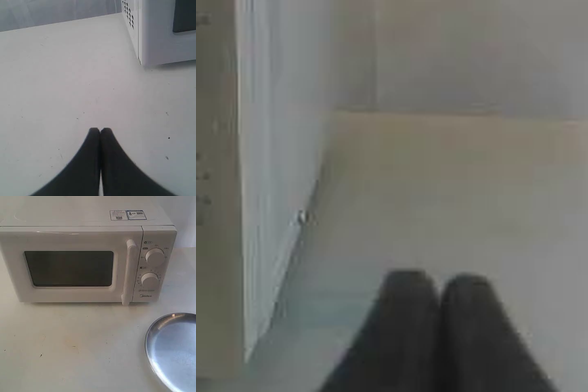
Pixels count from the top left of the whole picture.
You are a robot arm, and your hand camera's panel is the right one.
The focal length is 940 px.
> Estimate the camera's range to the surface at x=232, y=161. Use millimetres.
about 363 mm
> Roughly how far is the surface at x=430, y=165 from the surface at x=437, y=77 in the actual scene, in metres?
about 0.109 m
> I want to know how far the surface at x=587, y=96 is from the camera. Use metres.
about 0.703 m
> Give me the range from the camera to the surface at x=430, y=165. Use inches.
about 24.4 in
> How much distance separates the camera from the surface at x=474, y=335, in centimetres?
about 10.0 cm
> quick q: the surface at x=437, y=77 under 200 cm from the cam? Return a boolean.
true
